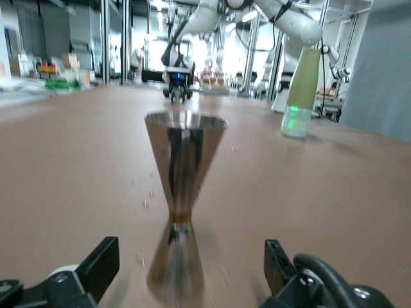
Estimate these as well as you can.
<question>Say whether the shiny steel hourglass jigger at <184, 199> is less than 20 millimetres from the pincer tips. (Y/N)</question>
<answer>N.</answer>
